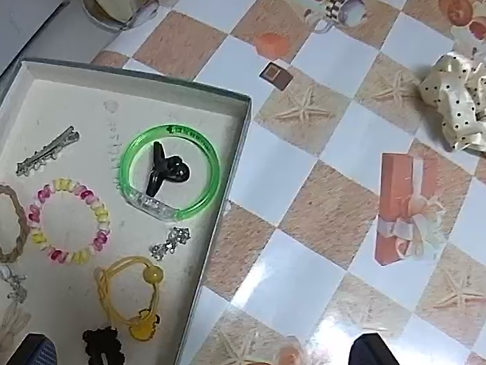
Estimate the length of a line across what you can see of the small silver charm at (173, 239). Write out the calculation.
True size ~ 3.4 cm
Edges: (151, 254), (188, 229)
Apparent size = sqrt((188 - 151)**2 + (254 - 229)**2) = 45 px
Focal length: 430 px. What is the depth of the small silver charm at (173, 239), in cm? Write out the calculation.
Depth = focal length * true size / apparent size = 430 * 3.4 / 45 = 32.5 cm
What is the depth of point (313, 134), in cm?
34.4
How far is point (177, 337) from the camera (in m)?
0.312
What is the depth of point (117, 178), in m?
0.341
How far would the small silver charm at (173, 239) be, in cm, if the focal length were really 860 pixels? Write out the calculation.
Depth = focal length * true size / apparent size = 860 * 3.4 / 45 = 65.0 cm
